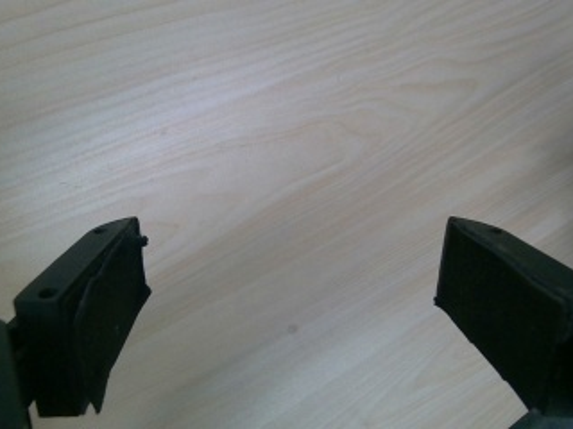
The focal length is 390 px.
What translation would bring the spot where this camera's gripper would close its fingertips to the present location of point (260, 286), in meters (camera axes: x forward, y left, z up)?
(0.115, 0.015, -0.035)

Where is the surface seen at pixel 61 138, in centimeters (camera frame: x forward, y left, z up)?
(19.0, 11.6, 3.9)

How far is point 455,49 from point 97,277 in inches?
11.56

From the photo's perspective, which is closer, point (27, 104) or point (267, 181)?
point (27, 104)

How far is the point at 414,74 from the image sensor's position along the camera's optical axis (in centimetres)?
27.2

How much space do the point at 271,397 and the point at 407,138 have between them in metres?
0.188

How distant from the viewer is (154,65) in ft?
0.683

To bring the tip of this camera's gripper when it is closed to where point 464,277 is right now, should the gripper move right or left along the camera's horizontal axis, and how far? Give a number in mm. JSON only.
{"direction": "right", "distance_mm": 41}

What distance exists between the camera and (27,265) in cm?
18.3

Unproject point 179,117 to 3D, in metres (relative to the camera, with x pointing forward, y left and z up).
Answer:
(0.213, 0.060, 0.055)

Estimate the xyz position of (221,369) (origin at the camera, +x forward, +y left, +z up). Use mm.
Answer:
(220, 38, -89)

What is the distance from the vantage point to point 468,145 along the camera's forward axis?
0.287 meters

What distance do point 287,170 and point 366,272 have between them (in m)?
0.084

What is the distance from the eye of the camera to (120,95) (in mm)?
201

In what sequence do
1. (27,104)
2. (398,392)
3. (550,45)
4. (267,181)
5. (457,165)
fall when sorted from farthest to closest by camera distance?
1. (550,45)
2. (457,165)
3. (398,392)
4. (267,181)
5. (27,104)

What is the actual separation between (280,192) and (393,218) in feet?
0.266

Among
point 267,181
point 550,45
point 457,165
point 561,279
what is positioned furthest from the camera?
point 550,45

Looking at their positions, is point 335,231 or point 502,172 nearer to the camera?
point 335,231

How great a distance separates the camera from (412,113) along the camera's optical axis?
270 millimetres

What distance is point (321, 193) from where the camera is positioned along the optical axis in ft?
0.803

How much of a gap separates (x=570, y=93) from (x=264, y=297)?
0.294 metres

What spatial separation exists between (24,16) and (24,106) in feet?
0.149

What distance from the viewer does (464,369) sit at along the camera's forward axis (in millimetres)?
283

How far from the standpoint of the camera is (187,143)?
0.703 feet

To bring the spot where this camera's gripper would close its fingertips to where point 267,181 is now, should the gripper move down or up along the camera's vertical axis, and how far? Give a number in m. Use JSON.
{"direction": "up", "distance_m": 0.027}

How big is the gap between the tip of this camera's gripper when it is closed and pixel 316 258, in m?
0.131
